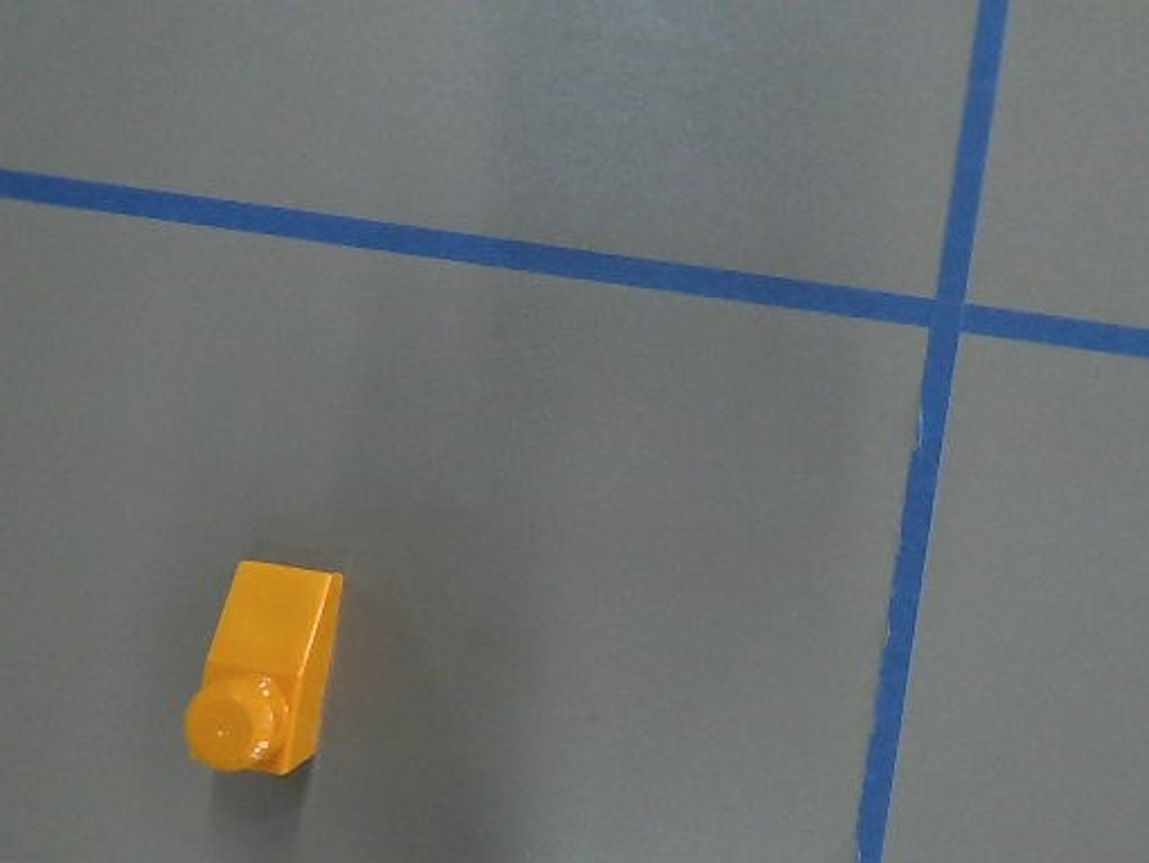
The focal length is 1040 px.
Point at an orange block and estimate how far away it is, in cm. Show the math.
Location: (255, 715)
Endpoints: (209, 660), (324, 679)
Span in pixels = sqrt((324 - 209)^2 + (679 - 660)^2) = 117 px
Physical span: about 3.8 cm
Distance = focal length * physical span / span in pixels = 1040 * 3.8 / 117 = 33.8 cm
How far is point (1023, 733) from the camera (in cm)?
35.3
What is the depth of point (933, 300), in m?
0.357
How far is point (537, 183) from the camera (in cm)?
36.3
